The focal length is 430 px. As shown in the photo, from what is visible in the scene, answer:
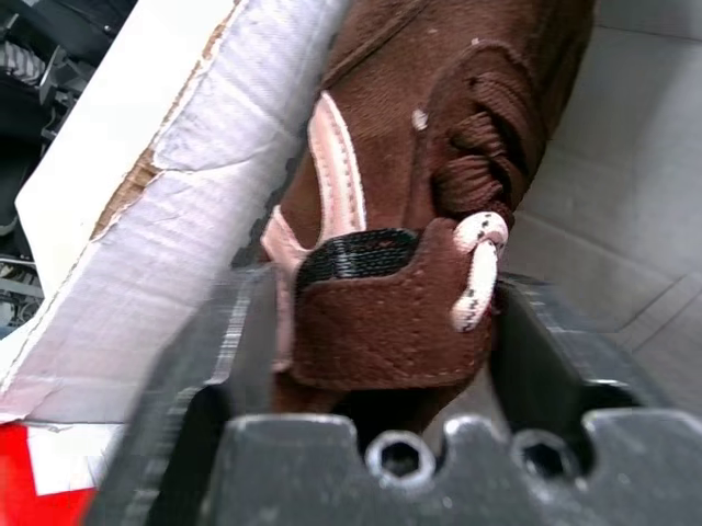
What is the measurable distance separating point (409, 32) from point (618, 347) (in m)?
0.080

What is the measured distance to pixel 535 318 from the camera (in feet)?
0.248

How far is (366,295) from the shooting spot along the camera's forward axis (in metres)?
0.082

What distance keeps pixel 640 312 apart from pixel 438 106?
0.075m

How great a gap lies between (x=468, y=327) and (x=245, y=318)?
0.042 metres

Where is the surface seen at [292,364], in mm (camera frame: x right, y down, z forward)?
(-11, 22, 93)

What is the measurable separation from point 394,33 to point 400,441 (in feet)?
0.295

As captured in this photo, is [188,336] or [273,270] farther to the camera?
[273,270]

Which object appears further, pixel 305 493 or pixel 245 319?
pixel 245 319

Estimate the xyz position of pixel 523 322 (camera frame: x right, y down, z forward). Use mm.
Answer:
(33, 11, 79)

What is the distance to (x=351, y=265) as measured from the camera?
0.284 ft

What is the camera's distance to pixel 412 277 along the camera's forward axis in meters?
0.080

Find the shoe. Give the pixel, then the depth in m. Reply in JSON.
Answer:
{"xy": [439, 132], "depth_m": 0.095}

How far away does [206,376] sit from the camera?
62 millimetres

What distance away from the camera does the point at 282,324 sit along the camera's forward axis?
99 millimetres

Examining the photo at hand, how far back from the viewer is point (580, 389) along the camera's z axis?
0.209 feet

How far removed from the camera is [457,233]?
0.088 metres
